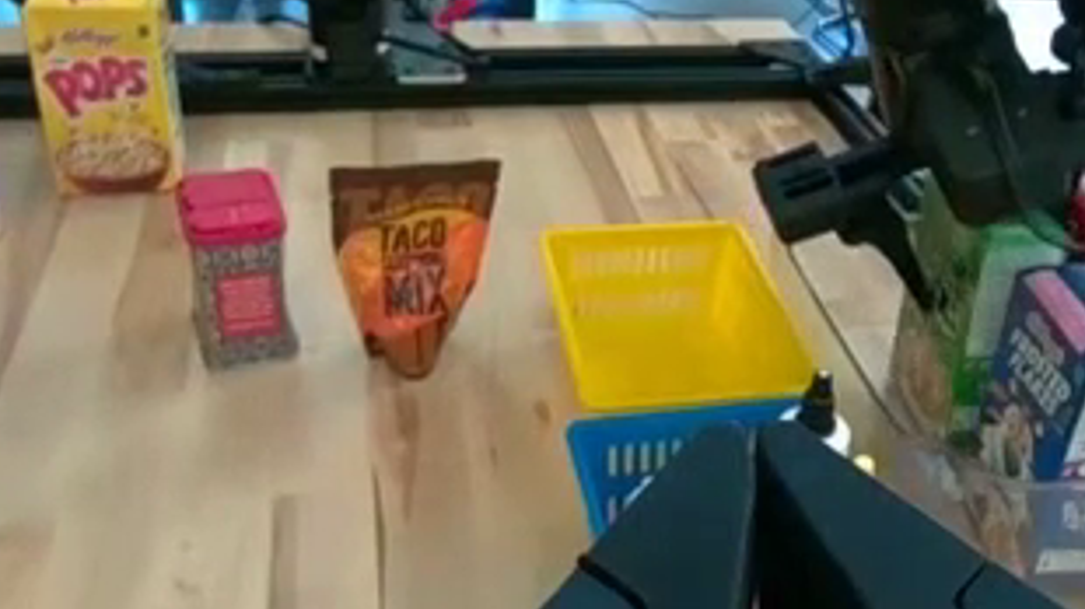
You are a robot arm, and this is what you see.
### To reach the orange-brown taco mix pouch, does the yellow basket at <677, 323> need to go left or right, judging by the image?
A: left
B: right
A

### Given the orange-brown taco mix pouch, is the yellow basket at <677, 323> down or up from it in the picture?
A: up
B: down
B

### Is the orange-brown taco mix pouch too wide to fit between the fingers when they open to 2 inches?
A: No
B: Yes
B

